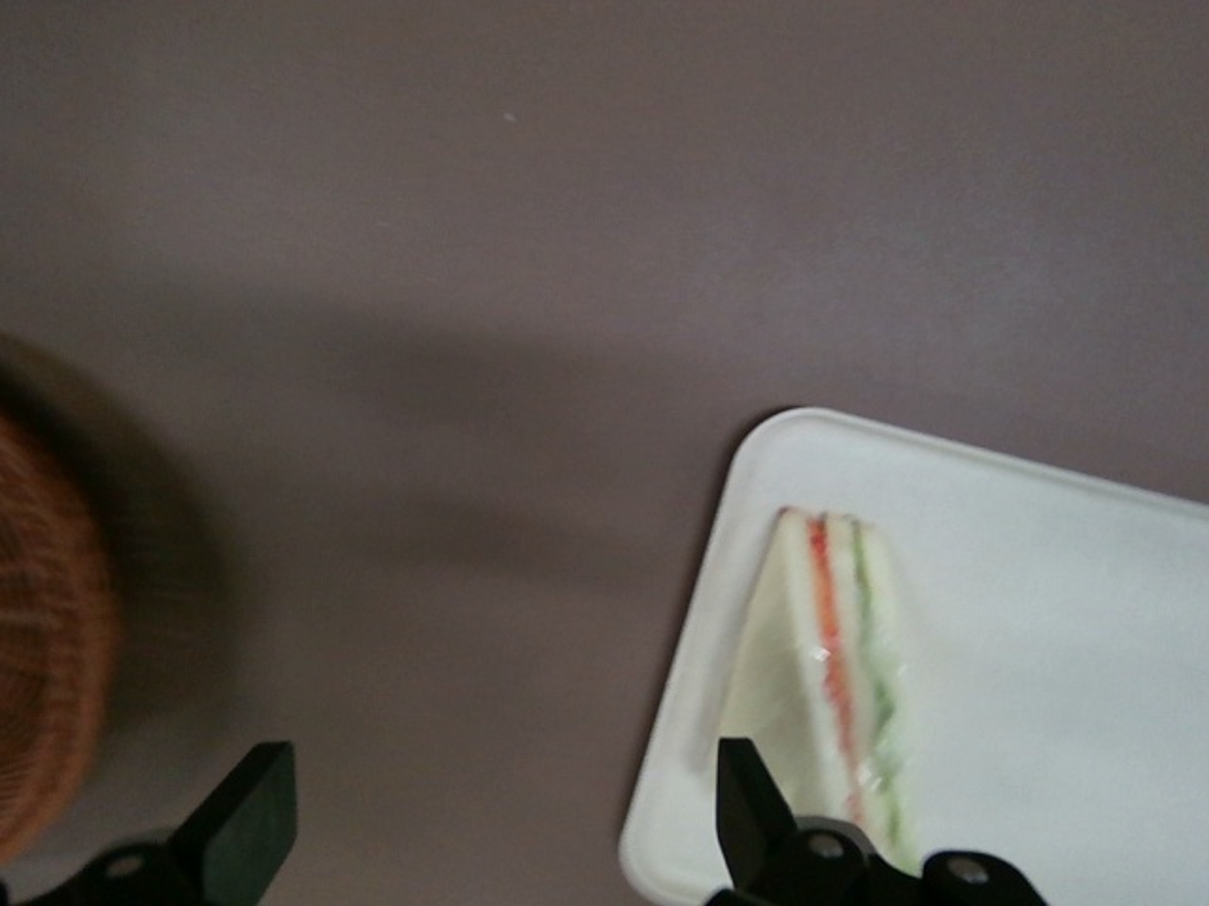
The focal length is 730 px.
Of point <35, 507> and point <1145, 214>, point <1145, 214> is lower.
